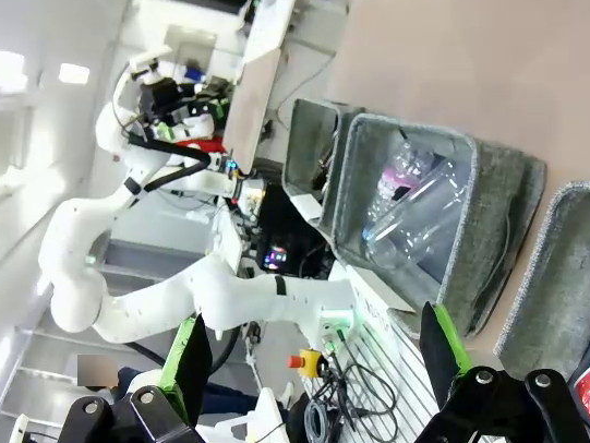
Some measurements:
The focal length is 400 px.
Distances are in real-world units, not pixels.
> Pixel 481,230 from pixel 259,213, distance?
A string stretched from pixel 481,230 to pixel 259,213 would measure 1.70 meters.
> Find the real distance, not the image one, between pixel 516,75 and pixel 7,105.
The direct distance between pixel 516,75 and pixel 7,105 works out to 3.13 meters.
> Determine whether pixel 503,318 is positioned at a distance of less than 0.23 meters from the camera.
No.
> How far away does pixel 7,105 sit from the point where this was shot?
The photo places pixel 7,105 at a depth of 2.30 meters.
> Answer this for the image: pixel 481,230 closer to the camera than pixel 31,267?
Yes.
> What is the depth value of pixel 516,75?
The scene depth at pixel 516,75 is 0.41 meters.
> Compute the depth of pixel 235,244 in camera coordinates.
The camera's distance to pixel 235,244 comes out to 2.37 meters.
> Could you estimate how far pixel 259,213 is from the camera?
Pixel 259,213 is at a depth of 2.02 meters.
